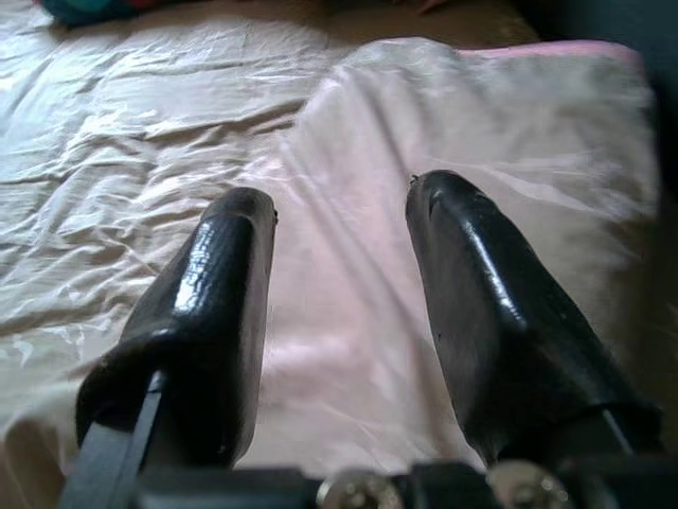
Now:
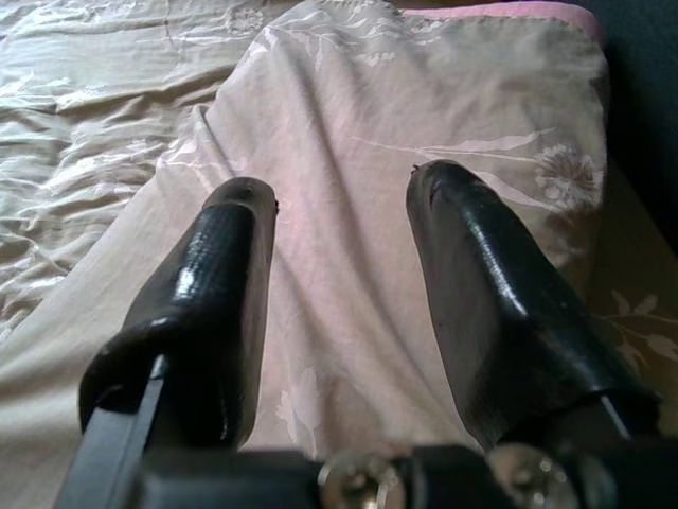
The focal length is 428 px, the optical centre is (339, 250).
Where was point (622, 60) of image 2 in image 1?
[668, 93]
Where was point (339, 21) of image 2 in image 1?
[402, 60]
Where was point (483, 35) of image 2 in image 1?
[536, 70]
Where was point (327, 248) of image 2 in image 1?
[406, 245]
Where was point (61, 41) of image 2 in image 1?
[150, 81]
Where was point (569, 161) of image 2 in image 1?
[621, 176]
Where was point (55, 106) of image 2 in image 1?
[145, 134]
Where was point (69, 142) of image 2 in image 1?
[156, 164]
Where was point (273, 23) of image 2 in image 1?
[344, 63]
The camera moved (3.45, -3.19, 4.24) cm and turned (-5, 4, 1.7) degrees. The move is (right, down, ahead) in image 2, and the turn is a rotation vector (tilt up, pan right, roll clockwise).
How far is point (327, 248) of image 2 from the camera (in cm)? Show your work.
Match in image 1: (406, 245)
Lens distortion: small
Without the rotation = (406, 245) rotated by (5, -4, -1.7) degrees = (375, 206)
Parallax in x = 375 − 327 = 48 px
Pixels from centre = 375 − 339 = 36 px
Depth = (focal length × move right − pixels from centre × move ahead) ÷ parallax = (428 × 3.45 − 36 × 4.24) ÷ 48 = (1476.6 − 152.64) ÷ 48 = 1323.96 ÷ 48 = 27.6 cm
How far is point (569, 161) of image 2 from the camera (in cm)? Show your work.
Match in image 1: (621, 176)
Lens distortion: small
Without the rotation = (621, 176) rotated by (5, -4, -1.7) degrees = (582, 133)
Parallax in y = 133 − 161 = -28 px
Pixels from centre = 133 − 250 = -117 px
Depth = (focal length × move down − pixels from centre × move ahead) ÷ parallax = (428 × (-3.19) − (-117) × 4.24) ÷ (-28) = (-1365.32 − (-496.08)) ÷ (-28) = -869.24 ÷ (-28) = 31.0 cm
